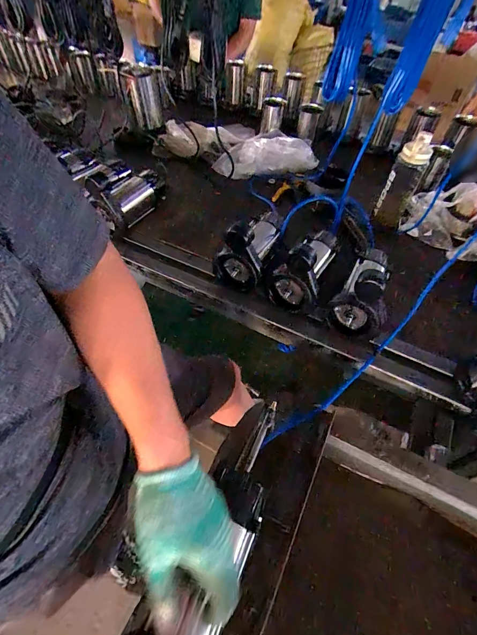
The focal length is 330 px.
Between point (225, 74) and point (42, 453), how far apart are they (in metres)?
1.502

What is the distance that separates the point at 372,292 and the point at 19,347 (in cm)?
55.6

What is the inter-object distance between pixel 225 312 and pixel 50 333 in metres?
0.499

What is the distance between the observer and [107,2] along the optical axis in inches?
30.58

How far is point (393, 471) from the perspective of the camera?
56.6 centimetres

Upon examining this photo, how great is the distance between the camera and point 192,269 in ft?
2.705

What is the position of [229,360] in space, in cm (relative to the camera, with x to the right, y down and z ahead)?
(-2.2, 10.5, 79.9)

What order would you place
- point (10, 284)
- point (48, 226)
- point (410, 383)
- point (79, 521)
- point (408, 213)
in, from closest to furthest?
point (10, 284) < point (48, 226) < point (79, 521) < point (410, 383) < point (408, 213)

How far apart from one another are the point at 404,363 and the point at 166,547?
579 millimetres

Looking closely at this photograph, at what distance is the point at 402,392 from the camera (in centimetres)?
68.2

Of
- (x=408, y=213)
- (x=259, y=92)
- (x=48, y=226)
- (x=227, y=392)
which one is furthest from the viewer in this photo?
(x=259, y=92)

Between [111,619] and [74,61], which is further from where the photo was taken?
[74,61]

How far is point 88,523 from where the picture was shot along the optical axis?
36.5 centimetres

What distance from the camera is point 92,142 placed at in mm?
1145

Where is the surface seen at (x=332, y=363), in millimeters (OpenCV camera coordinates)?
(205, 102, 720)

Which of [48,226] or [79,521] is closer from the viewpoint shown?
[48,226]

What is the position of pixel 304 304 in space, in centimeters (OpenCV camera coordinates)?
(14.4, -2.8, 71.8)

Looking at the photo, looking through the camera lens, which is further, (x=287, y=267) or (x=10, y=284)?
(x=287, y=267)

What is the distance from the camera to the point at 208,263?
0.829 meters

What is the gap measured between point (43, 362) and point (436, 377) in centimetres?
68.1

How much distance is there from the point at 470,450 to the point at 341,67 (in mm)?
880

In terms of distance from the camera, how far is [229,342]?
0.797 metres

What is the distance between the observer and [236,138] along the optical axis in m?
1.181
